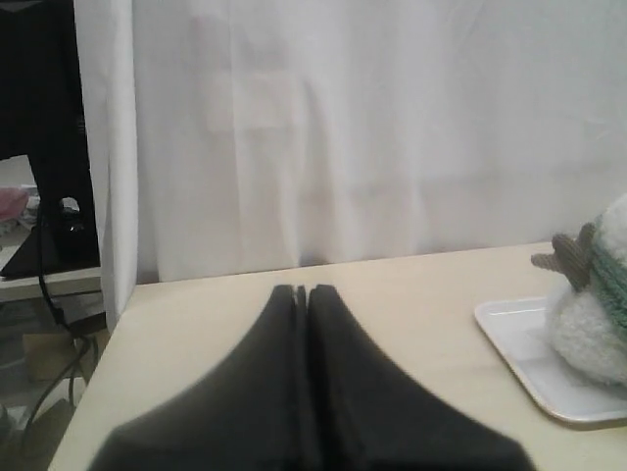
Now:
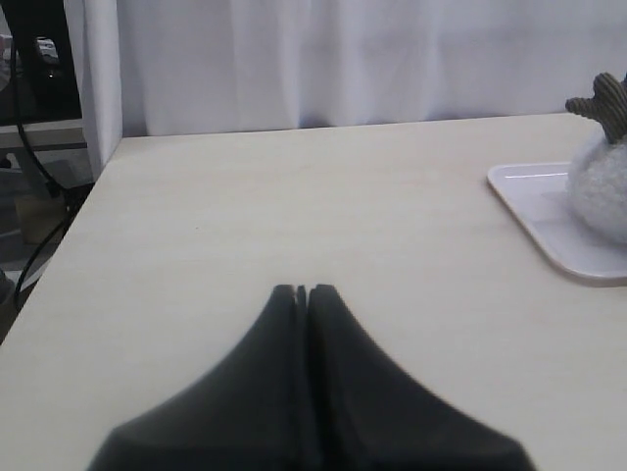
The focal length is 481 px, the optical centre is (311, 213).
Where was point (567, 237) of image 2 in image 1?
[552, 378]
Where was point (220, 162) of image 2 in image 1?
[227, 306]
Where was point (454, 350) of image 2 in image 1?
out of view
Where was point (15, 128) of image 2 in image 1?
[36, 279]
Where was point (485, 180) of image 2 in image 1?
[472, 317]
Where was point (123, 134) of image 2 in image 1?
[137, 282]
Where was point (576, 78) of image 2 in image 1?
[547, 211]
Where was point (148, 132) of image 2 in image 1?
[160, 279]
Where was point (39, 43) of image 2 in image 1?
[64, 200]
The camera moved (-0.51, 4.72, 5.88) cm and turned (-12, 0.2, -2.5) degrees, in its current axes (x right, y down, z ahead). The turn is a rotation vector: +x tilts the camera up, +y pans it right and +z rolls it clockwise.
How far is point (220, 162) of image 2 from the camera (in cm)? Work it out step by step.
Same point in image 1: (227, 306)
Lens distortion: small
Without the rotation = (227, 306) rotated by (12, -0.2, 2.5) degrees = (225, 200)
Shift in y = 200 - 162 = 38 px
Pixels from centre = 200 - 213 = -13 px
Depth = (focal length · move down - pixels from centre · move ahead) / shift = (481 · 4.72 - (-13) · 5.88) / 38 = (2270.32 - (-76.44)) / 38 = 2346.76 / 38 = 61.8 cm
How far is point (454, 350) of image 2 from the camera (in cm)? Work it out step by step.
Same point in image 1: out of view, so can't triangulate
Depth ≈ 34.7 cm
